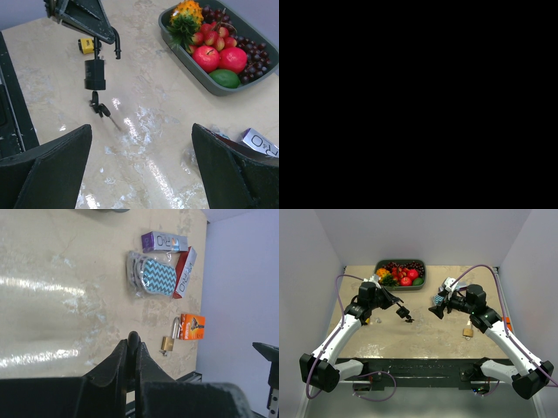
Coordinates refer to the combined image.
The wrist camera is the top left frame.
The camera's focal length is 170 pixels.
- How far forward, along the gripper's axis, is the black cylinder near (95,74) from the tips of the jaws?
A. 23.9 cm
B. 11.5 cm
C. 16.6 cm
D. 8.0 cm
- B. 11.5 cm
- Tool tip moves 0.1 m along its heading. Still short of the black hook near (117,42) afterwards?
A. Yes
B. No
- A. Yes
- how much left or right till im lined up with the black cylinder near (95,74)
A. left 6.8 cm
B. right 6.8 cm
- A. left 6.8 cm
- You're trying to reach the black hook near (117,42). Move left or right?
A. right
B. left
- B. left
